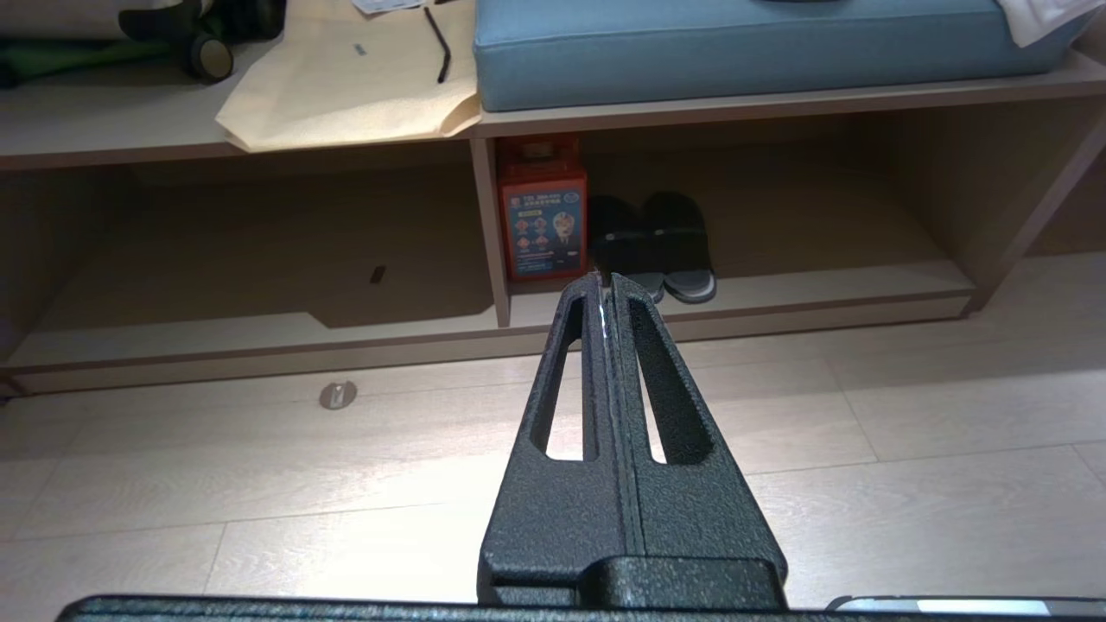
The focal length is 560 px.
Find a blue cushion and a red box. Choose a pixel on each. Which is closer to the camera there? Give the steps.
Blue cushion: pixel (570, 53), depth ≈ 62.5 cm
Red box: pixel (543, 178), depth ≈ 85.1 cm
Depths: 62.5 < 85.1
Answer: blue cushion
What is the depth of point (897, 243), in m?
1.014
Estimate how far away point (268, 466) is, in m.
0.826
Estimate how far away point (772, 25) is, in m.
0.625
